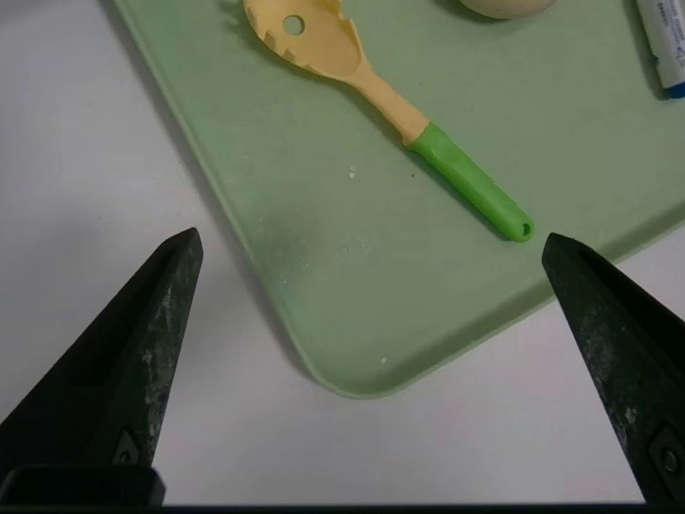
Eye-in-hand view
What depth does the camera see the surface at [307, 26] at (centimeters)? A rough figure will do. 20 centimeters from the camera.
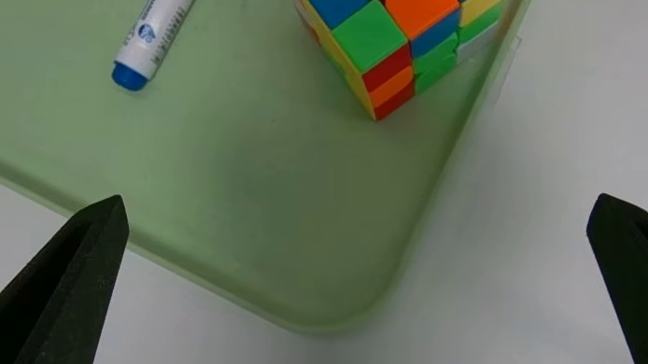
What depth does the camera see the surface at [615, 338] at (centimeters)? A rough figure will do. 22 centimeters from the camera.
